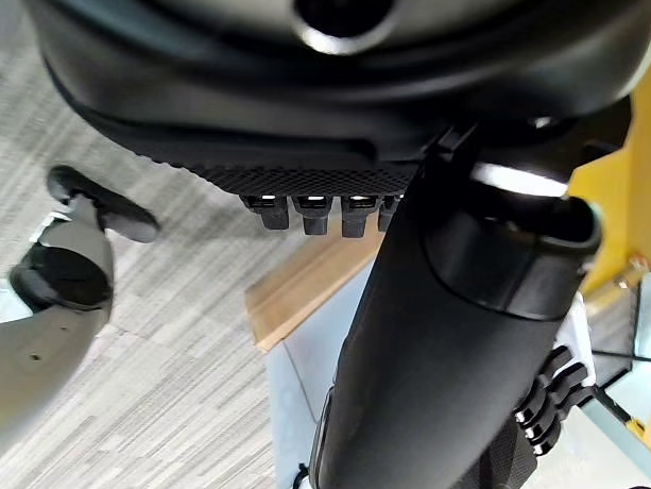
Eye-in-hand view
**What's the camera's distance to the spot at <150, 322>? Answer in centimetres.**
76.7 centimetres.

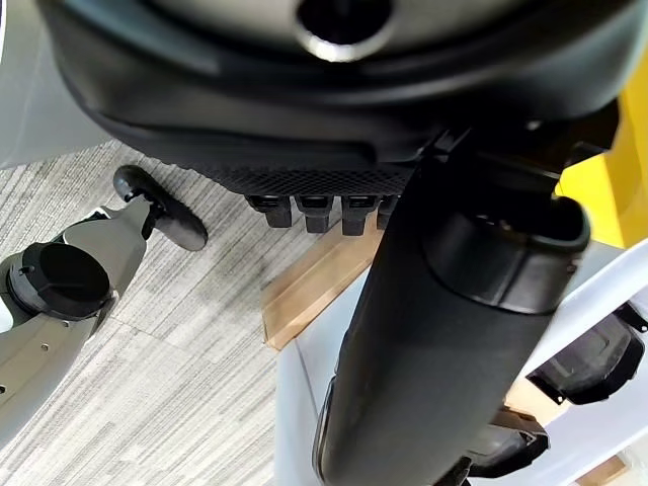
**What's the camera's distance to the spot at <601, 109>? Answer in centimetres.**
5.0 centimetres.

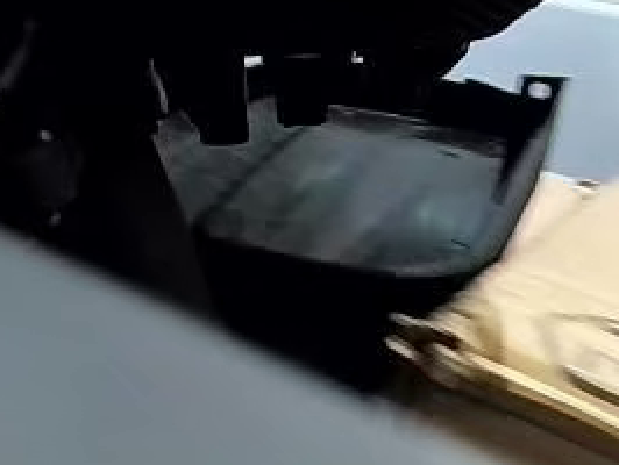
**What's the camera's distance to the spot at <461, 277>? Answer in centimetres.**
10.6 centimetres.

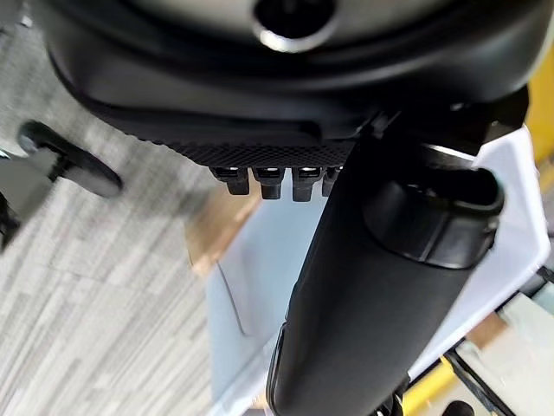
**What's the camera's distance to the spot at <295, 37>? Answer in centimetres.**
4.4 centimetres.

